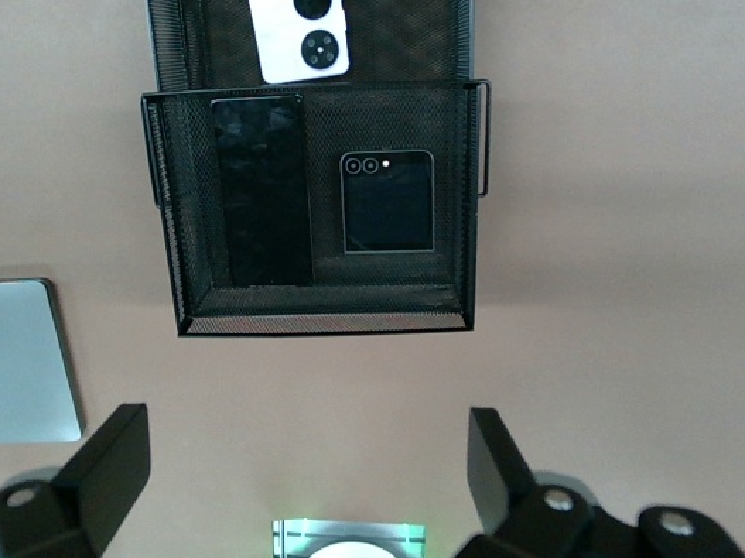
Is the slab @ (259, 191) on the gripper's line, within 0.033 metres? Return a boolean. False
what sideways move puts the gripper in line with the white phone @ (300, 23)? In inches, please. Left: 1.1 inches.
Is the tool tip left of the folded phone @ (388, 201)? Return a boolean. True
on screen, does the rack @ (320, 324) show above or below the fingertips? Above.
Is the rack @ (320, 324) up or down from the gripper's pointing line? Down.
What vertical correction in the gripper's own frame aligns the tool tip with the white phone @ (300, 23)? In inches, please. Up: 7.7 inches.
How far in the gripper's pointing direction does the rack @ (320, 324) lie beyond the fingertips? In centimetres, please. Approx. 29.6 centimetres.
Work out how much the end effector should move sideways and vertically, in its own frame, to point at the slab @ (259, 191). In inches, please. Left: 2.3 inches and up: 2.1 inches.
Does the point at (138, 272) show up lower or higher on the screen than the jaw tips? Higher.
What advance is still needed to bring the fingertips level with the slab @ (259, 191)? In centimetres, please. Approx. 28.5 centimetres.
